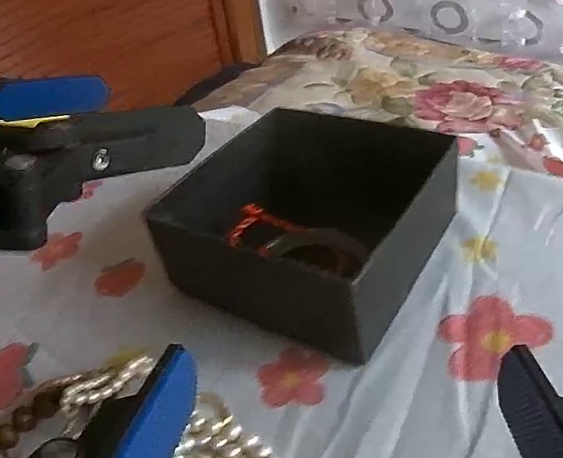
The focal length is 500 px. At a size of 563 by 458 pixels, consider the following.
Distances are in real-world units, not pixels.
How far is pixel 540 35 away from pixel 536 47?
0.184 ft

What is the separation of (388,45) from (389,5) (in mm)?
829

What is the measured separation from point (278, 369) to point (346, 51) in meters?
1.149

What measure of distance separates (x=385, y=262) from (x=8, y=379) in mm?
224

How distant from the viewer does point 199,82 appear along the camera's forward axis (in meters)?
1.291

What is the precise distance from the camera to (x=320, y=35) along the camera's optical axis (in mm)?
1332

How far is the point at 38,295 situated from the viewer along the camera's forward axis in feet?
1.017

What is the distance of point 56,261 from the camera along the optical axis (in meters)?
0.337

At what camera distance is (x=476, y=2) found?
5.705ft

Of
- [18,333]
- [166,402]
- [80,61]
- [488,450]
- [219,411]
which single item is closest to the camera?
[166,402]

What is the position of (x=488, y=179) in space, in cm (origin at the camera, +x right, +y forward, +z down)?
(14.0, 31.6, -3.4)

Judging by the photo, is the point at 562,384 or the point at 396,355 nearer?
the point at 562,384

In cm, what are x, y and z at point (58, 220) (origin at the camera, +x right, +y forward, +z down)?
(-18.6, 38.3, -0.6)

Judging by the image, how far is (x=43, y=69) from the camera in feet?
2.889

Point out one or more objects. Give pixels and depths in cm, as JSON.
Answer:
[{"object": "pearls", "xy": [204, 456], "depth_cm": 18.7}, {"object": "box", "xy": [304, 232], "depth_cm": 28.9}]

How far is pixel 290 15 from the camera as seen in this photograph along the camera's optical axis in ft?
7.240

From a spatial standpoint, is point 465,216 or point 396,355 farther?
point 465,216

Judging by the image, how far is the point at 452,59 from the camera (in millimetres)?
1206
